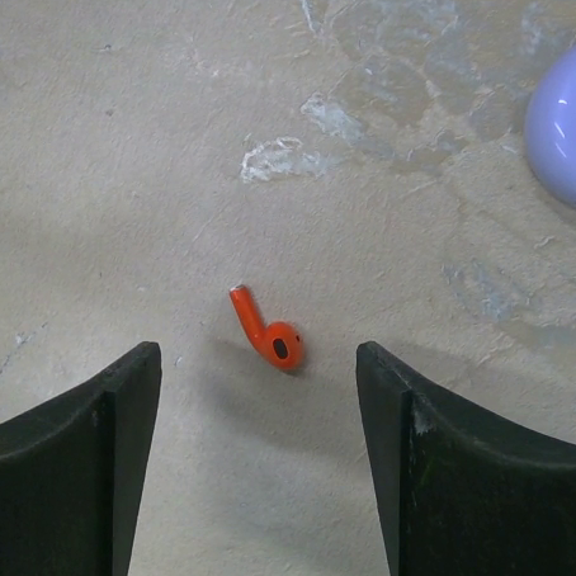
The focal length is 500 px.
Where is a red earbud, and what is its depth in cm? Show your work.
Position in the image: (277, 340)
Endpoints: (231, 301), (301, 362)
Apparent span = √((301 - 231)² + (362 - 301)²) = 93 px
Actual span ≈ 3.1 cm
Depth = focal length × actual span / apparent span = 500 × 3.1 / 93 = 16.7 cm
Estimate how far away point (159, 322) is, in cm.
17.6
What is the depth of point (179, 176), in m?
0.171
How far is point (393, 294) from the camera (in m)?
0.161
